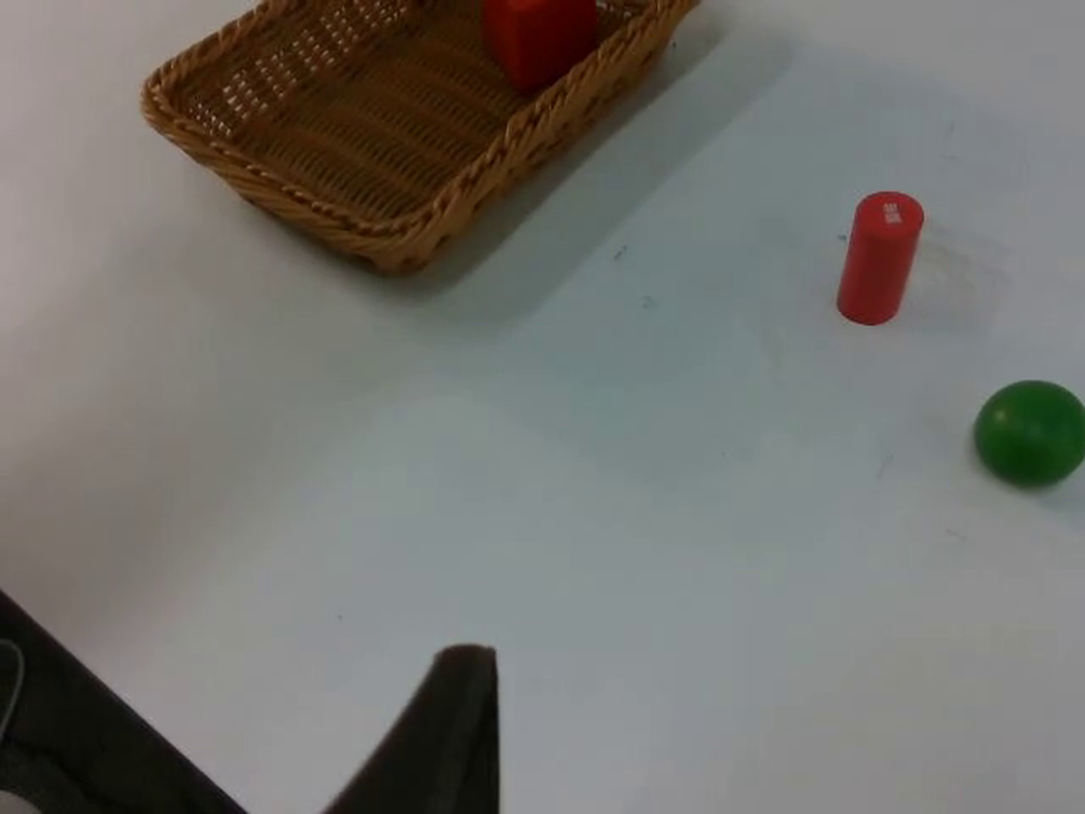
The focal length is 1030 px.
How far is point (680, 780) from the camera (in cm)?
38.0
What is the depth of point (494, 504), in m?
0.46
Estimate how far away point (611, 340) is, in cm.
50.8
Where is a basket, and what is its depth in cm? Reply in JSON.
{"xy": [363, 119], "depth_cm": 60.4}
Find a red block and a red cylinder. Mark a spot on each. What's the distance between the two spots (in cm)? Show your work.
Red block: at (536, 38), depth ~ 57.7 cm
Red cylinder: at (887, 228), depth ~ 45.3 cm
Difference across the image ~ 20.1 cm
Depth difference = 57.7 - 45.3 = 12.4 cm
Total distance = sqrt(difference across the image**2 + depth difference**2) = sqrt(20.1**2 + 12.4**2) = 23.6 cm
